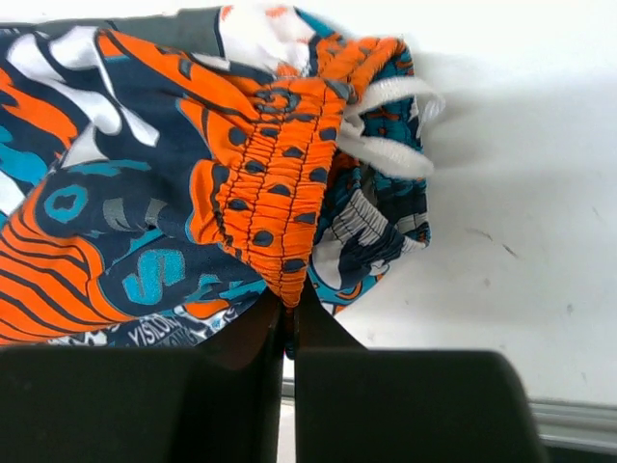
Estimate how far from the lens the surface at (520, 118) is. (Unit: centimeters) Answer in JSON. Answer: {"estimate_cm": 18.8}
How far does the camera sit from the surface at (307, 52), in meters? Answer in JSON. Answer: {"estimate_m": 0.176}
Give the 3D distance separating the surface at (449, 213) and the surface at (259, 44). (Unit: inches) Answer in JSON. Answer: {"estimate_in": 5.5}
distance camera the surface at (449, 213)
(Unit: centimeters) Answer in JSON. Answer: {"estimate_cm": 22.4}
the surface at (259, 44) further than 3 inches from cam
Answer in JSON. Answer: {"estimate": true}
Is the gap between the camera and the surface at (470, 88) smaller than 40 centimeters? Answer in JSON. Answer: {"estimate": true}
